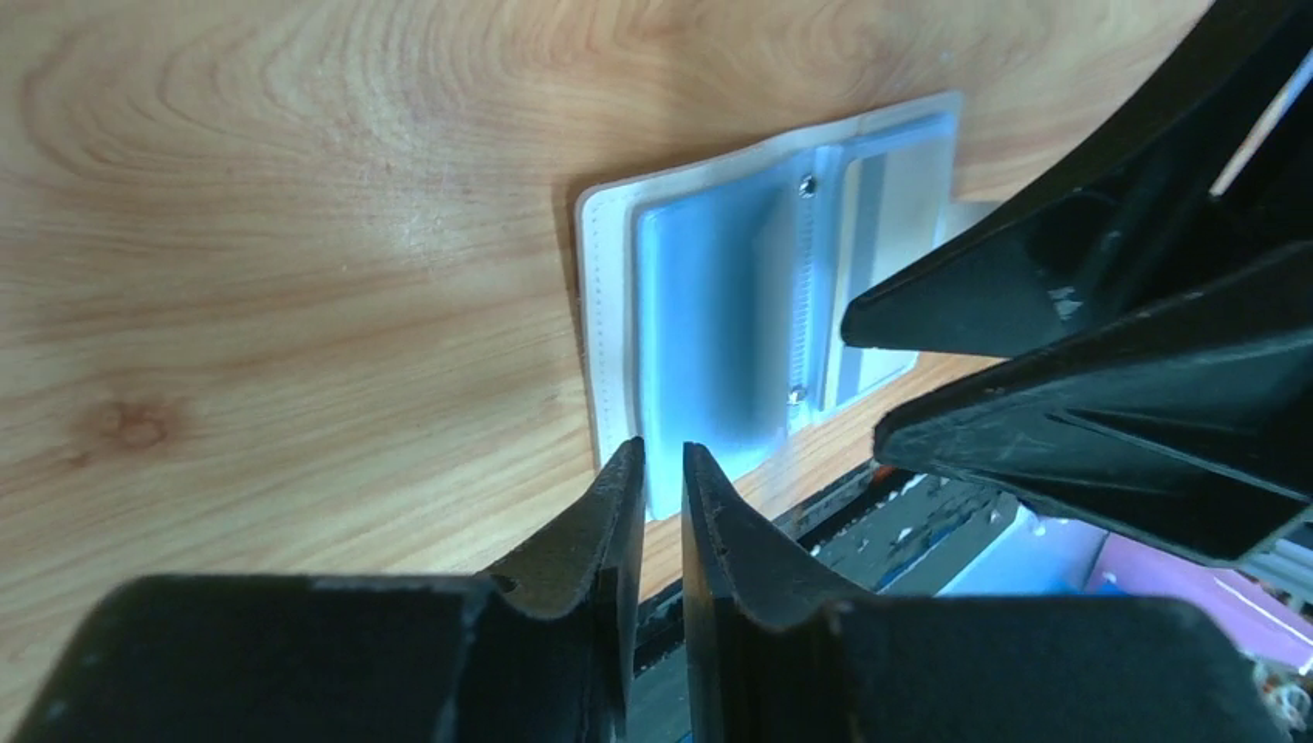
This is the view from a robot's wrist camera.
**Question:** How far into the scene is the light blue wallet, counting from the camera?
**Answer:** 7.2 inches

